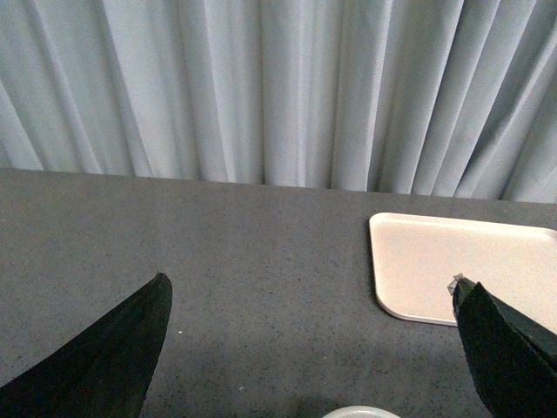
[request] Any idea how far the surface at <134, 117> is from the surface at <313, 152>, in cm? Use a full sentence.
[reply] As the crow flies, the surface at <134, 117> to the surface at <313, 152> is 32.8 cm.
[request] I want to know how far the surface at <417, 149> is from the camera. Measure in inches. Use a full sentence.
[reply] From where the picture was taken, the surface at <417, 149> is about 23.4 in away.
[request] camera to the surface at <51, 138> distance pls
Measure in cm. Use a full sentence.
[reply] Along the camera's viewing axis, the surface at <51, 138> is 69.1 cm out.
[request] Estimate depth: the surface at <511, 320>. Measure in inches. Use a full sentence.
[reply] The camera sees the surface at <511, 320> at a depth of 3.1 in.
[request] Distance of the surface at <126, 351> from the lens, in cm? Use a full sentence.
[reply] Along the camera's viewing axis, the surface at <126, 351> is 7.6 cm out.
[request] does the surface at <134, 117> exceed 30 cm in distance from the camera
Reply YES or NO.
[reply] YES.
